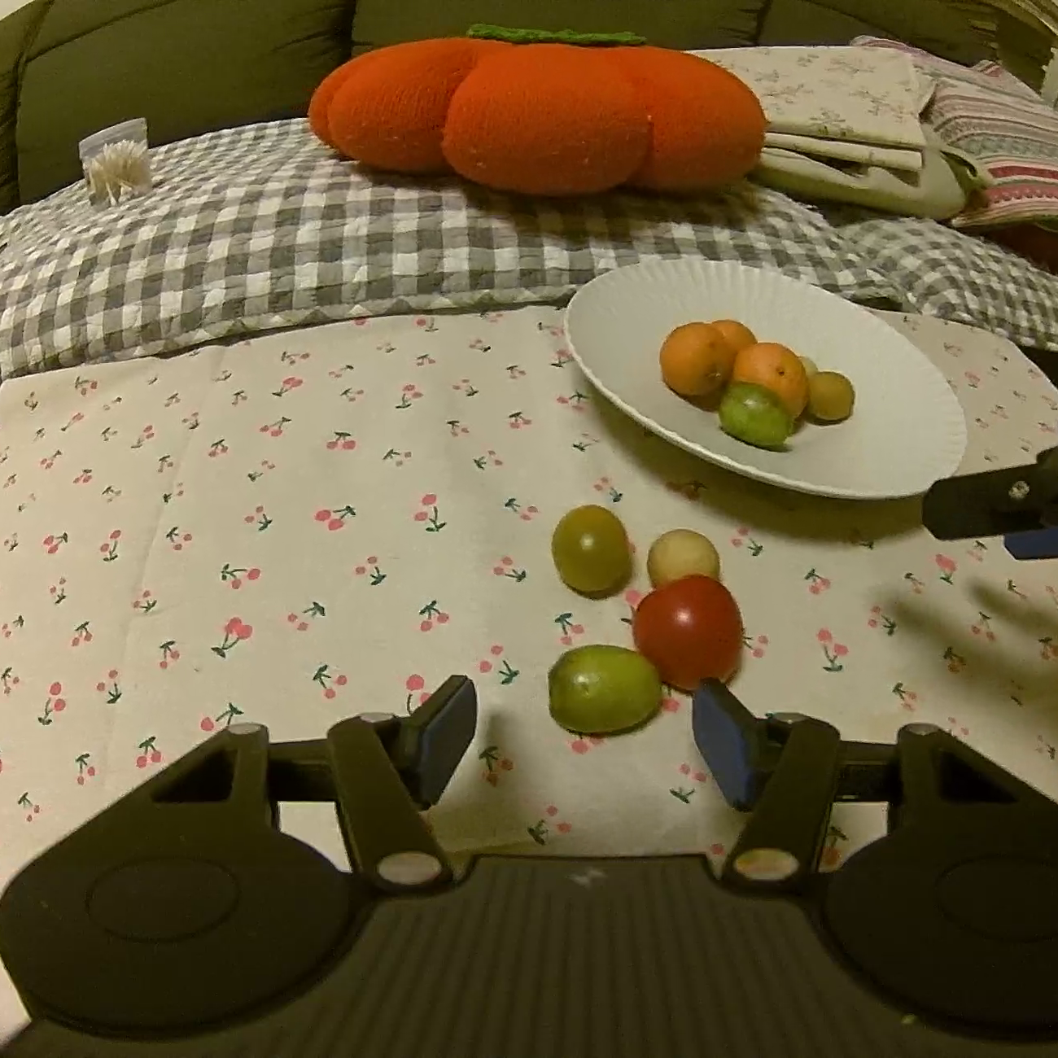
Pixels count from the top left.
(1) A list of the two items meant to run from right to left was accidentally written left to right. Which item heads that mistaken list, the green fruit at (601, 688) or the orange at (768, 365)?
Solution: the green fruit
(2) Should a planner that only sees the left half of the picture be able to grasp the cherry-print cloth at (294, 531)?
Solution: yes
(3) Looking at a transparency of this image from the side where it reads correctly, is the white ribbed plate at (904, 435) to the left or right?
Solution: right
